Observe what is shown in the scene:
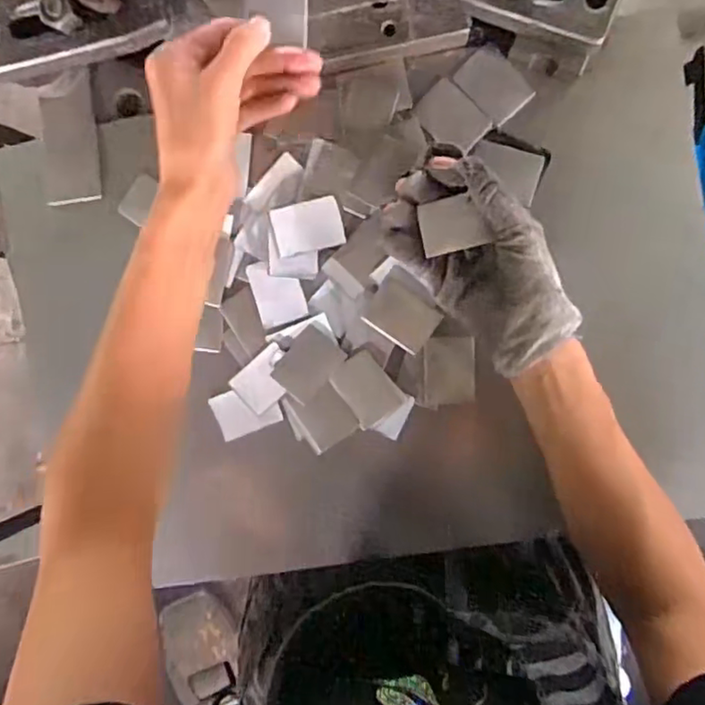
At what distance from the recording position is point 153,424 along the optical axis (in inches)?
13.09

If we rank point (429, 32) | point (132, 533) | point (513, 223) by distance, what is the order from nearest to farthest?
point (132, 533)
point (513, 223)
point (429, 32)

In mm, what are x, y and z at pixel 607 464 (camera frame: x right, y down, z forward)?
(155, 68, 379)

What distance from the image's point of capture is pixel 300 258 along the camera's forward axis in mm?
442

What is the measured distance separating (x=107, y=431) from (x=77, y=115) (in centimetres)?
27.0

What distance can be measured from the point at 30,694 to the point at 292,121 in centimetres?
37.2

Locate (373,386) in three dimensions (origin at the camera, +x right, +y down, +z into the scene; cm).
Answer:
(1.5, 2.5, 44.6)

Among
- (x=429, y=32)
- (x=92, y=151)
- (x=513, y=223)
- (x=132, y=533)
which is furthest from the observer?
(x=92, y=151)

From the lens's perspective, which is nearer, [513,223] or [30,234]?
[513,223]

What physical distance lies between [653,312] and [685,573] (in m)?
0.196

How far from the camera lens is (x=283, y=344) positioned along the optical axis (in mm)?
447

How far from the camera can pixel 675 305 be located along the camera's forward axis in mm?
458

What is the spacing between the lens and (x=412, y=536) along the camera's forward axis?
18.26 inches

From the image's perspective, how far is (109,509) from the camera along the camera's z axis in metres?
0.312

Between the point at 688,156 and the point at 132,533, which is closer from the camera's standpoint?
the point at 132,533

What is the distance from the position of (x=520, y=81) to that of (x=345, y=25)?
12.5 centimetres

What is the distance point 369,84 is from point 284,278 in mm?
150

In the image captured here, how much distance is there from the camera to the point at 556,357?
0.377m

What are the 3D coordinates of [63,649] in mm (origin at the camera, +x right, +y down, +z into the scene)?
(-129, 133, 279)

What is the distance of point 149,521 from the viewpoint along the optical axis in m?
0.328

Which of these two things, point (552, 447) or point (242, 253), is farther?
point (242, 253)

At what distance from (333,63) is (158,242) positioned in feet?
0.655

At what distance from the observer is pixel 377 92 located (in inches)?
17.27
